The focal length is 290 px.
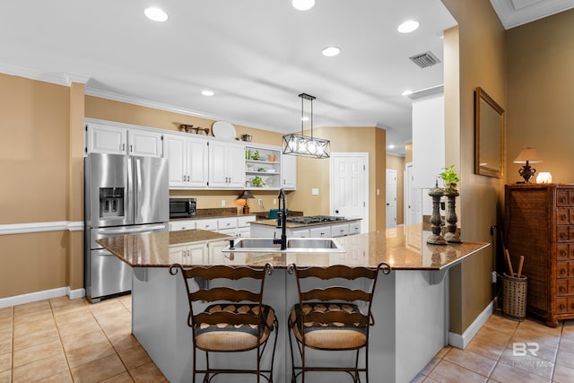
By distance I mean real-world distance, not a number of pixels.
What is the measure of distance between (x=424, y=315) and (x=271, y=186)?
4.50m

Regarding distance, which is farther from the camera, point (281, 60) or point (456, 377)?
point (281, 60)

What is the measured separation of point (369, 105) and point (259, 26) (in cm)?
273

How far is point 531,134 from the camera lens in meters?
3.28

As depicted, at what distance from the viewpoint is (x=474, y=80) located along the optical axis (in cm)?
257

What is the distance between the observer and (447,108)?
2.35 m

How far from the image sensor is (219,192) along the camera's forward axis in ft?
17.9

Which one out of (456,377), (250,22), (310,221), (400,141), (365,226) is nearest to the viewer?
(456,377)

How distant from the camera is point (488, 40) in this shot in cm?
290

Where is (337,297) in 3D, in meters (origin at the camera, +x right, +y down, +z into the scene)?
(0.25, 0.52, 1.43)

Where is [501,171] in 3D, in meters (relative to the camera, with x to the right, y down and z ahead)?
(2.39, -0.22, 3.23)

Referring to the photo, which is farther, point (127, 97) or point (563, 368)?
point (127, 97)

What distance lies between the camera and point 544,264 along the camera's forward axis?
2.80 m

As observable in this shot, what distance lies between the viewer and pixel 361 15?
7.58 feet

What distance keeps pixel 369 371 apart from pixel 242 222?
12.2 ft

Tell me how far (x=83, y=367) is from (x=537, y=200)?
166 inches

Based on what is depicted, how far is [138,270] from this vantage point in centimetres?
204

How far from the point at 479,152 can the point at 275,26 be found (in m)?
2.09

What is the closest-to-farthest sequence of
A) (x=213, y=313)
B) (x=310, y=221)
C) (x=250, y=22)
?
(x=213, y=313)
(x=250, y=22)
(x=310, y=221)

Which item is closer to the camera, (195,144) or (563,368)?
(563,368)

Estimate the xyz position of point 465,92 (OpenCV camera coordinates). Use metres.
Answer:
(1.47, -0.81, 2.39)

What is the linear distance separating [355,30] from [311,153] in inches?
71.4

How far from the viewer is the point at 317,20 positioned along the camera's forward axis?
2373 mm
